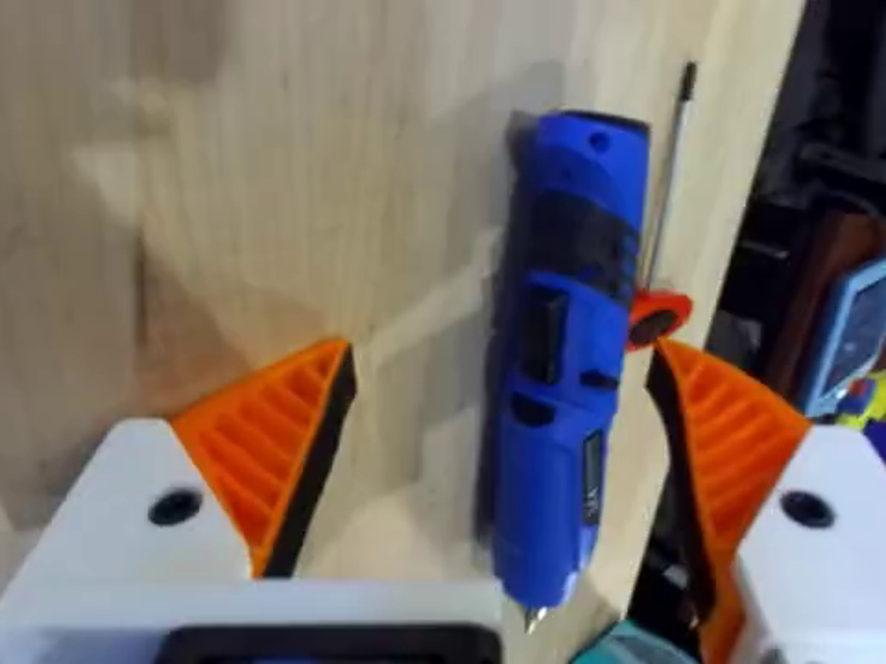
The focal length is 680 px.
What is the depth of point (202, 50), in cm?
13.9
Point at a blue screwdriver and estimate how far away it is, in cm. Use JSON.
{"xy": [586, 154], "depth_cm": 19.5}
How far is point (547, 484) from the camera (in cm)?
22.9
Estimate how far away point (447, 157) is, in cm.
19.6
